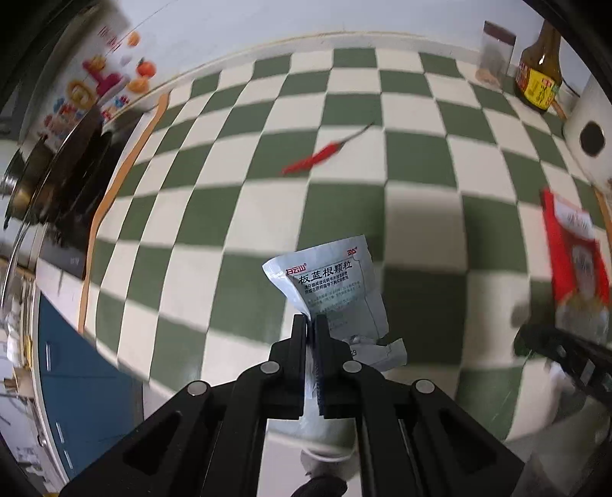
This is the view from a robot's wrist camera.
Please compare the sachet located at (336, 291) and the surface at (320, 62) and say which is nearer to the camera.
The sachet located at (336, 291).
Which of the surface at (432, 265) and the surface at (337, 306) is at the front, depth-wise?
The surface at (337, 306).
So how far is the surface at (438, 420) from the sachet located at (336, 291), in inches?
~3.1 inches.
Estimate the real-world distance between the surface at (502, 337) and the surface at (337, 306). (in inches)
~6.0 inches.
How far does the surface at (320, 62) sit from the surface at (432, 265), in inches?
~14.2 inches.
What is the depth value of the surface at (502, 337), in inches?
~5.3 inches.
